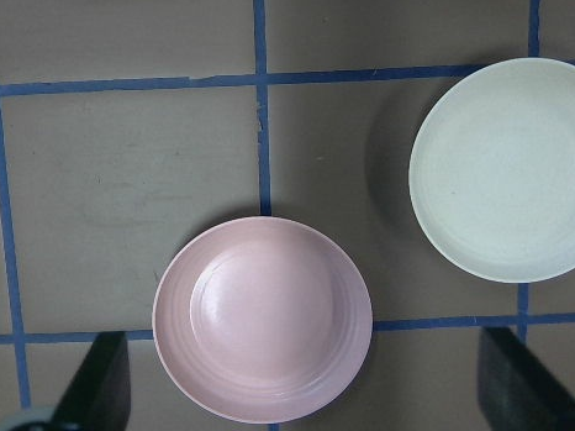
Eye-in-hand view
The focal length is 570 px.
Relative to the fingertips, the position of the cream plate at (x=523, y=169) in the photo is higher.
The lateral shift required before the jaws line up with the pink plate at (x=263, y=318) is 0.5 centimeters to the left.
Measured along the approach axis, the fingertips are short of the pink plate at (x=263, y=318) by 37.4 centimeters.
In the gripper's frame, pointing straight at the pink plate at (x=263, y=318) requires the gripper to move down.
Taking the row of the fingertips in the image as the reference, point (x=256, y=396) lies below it.
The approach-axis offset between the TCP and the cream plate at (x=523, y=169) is 35.8 centimeters.
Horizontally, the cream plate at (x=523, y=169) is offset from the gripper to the right.
